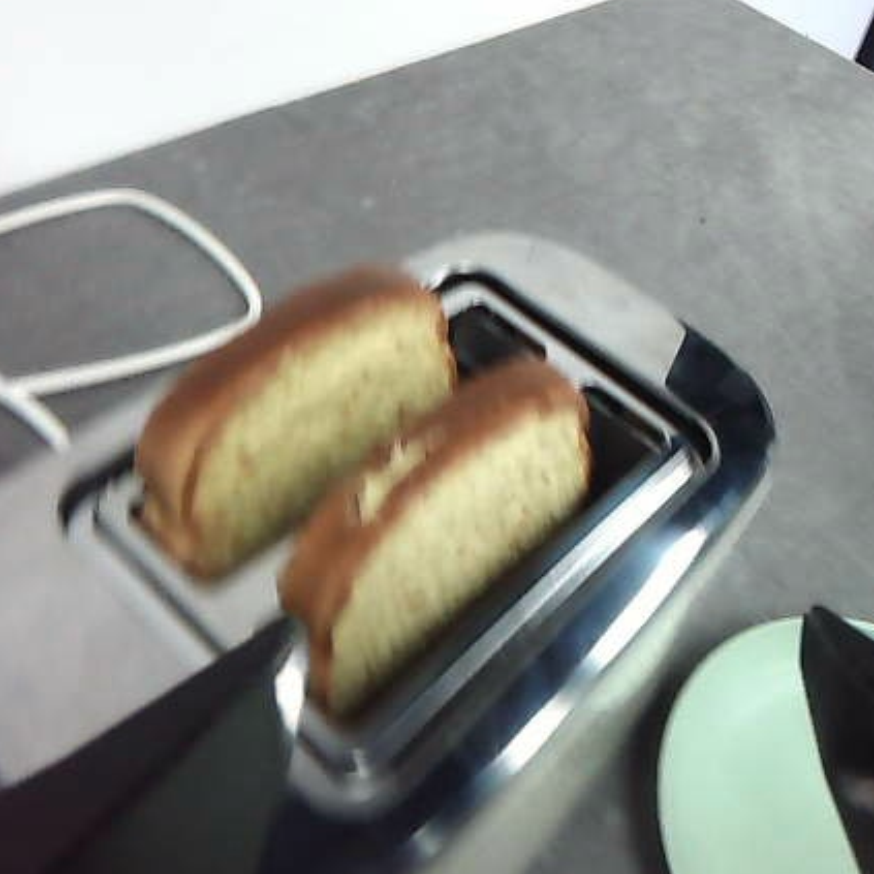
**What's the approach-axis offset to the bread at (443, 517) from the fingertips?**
Close to 4.2 inches.

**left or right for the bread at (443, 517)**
That's left.

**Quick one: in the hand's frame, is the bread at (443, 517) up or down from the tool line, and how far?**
It's 1.4 inches down in the gripper's frame.

